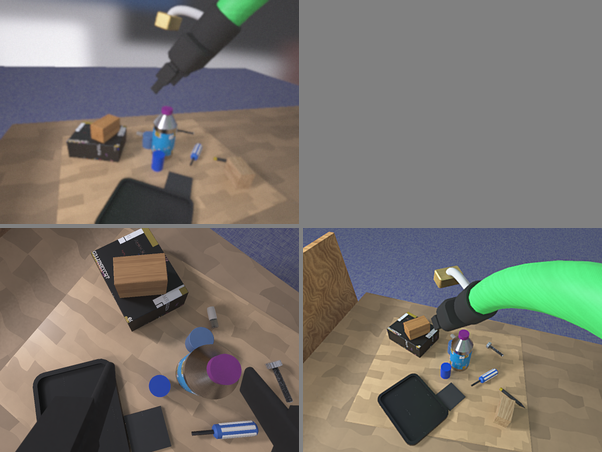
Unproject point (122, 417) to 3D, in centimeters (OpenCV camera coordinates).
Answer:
(-4.4, 12.5, 30.9)

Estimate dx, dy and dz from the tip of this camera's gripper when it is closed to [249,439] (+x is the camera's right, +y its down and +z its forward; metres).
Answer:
(0.144, 0.138, 0.197)

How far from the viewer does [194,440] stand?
310 mm

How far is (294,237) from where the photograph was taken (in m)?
1.225

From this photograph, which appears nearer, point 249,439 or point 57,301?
point 249,439

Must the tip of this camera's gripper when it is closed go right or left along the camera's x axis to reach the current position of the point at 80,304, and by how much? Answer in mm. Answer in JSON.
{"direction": "left", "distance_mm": 148}

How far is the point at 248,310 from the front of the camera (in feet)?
1.154

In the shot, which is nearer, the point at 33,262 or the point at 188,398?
the point at 188,398

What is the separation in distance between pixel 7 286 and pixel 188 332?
36.0cm

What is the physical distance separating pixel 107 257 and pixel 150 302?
4.27 inches

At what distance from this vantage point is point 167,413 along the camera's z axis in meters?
0.320

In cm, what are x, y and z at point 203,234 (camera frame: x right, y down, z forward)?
(10.9, -21.3, 38.7)

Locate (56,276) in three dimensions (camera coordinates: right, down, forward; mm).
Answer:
(-182, -124, 377)

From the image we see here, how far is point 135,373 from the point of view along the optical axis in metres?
0.334

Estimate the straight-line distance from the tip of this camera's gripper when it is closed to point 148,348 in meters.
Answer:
0.231

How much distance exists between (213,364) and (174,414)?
6.58 inches

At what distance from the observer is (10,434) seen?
12.62 inches

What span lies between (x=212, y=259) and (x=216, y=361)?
0.267 metres

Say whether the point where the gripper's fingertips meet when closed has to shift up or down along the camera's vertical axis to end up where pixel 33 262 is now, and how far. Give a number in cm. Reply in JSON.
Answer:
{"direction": "up", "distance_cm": 17.6}

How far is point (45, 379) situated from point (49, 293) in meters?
0.163

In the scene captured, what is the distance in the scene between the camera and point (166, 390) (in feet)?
0.926

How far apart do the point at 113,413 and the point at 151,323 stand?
6.57 inches

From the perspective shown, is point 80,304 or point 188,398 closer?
point 188,398

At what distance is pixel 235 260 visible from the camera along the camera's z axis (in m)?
0.374

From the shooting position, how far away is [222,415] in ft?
1.040
